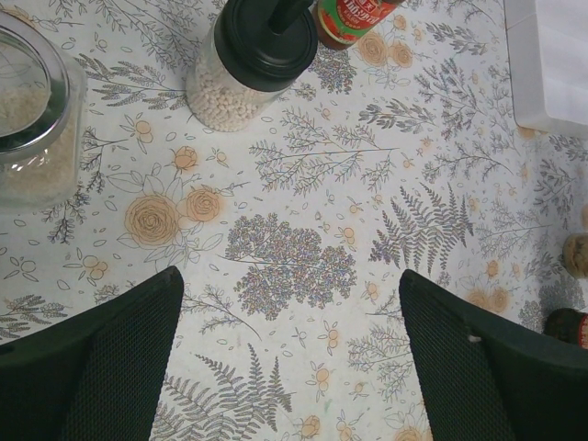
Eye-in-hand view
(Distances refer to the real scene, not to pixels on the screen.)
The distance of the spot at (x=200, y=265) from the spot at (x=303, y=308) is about 10.0 centimetres.
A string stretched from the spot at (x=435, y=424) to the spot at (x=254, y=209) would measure 24.8 centimetres.
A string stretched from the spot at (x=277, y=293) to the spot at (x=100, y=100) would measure 20.3 centimetres.
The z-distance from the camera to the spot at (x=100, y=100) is 29.1 centimetres.
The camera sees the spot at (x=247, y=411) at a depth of 31.7 centimetres.
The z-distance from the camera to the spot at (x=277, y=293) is 33.9 centimetres.
